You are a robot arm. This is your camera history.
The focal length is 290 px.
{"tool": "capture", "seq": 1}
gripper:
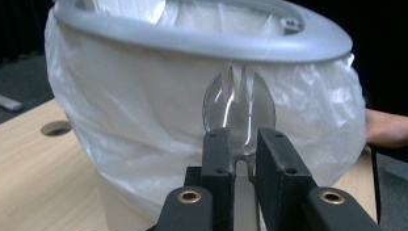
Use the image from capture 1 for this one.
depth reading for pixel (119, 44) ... 16.3 centimeters
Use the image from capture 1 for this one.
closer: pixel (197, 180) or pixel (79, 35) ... pixel (197, 180)
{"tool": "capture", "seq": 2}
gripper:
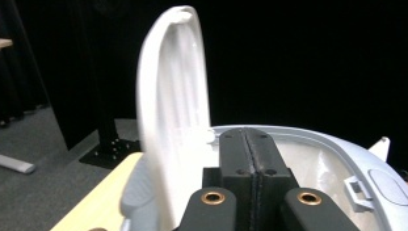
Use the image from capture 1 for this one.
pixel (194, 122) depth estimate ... 17.9 centimeters
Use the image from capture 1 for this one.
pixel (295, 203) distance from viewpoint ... 7.4 centimeters
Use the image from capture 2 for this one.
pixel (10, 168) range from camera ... 174.8 centimeters
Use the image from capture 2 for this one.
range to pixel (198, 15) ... 138.3 centimeters
